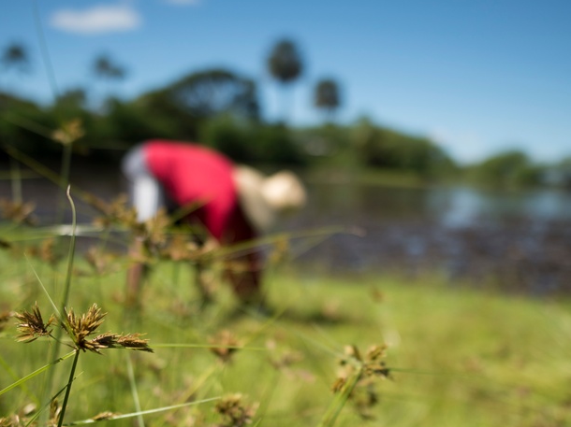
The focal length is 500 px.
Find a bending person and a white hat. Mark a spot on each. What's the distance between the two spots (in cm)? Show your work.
Bending person: at (208, 206), depth ~ 253.4 cm
White hat: at (267, 195), depth ~ 291.0 cm
Offset across the image ~ 29.4 cm
Depth offset = 291.0 - 253.4 = 37.6 cm
Straight-line distance = sqrt(offset across the image**2 + depth offset**2) = sqrt(29.4**2 + 37.6**2) = 47.7 cm
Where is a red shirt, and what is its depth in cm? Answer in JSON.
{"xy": [200, 187], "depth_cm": 256.5}
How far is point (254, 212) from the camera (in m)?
2.715
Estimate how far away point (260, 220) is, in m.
2.738
